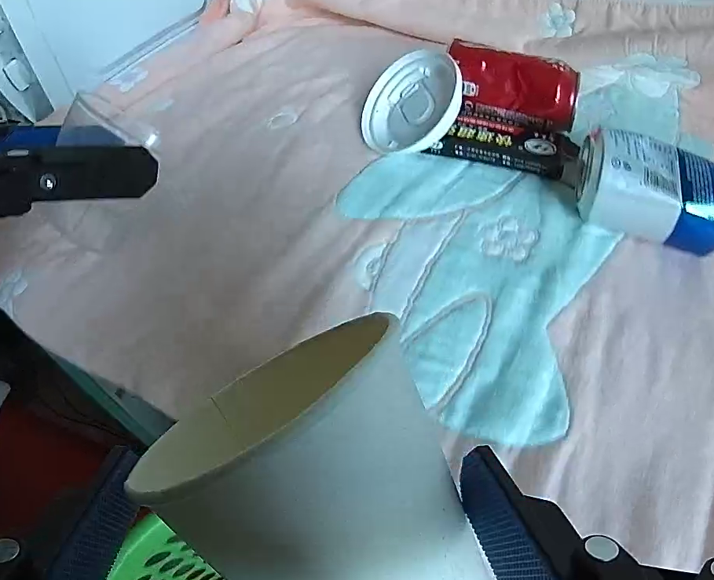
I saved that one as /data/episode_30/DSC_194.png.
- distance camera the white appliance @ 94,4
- Somewhere near 16 inches.
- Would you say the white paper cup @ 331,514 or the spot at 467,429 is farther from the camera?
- the spot at 467,429
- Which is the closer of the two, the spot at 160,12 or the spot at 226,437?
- The spot at 226,437 is closer to the camera.
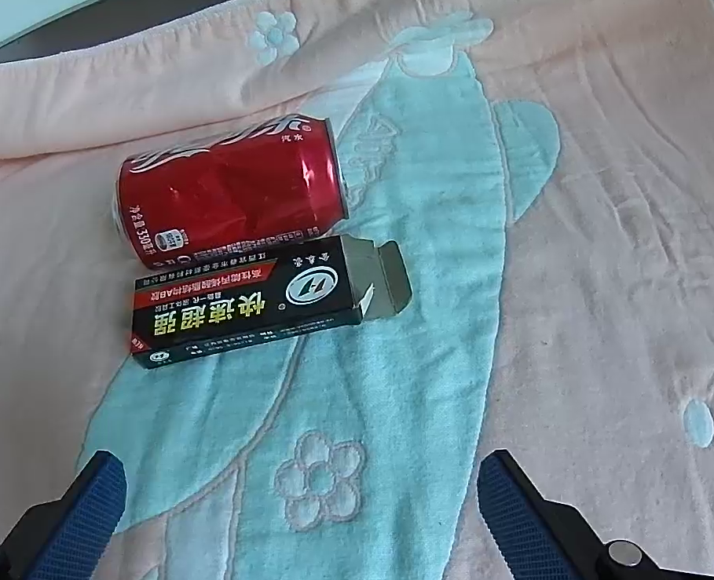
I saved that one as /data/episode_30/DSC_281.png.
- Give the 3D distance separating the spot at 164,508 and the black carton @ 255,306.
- Somewhere around 4 inches.
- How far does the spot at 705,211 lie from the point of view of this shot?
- Its depth is about 9 inches.
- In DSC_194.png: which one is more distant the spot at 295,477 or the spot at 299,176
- The spot at 299,176 is more distant.
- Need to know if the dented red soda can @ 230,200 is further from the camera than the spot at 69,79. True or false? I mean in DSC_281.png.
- False.
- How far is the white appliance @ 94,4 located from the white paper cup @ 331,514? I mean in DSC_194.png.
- Looks like 22 inches.
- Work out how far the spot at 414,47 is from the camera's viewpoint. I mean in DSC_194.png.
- 19 inches from the camera.
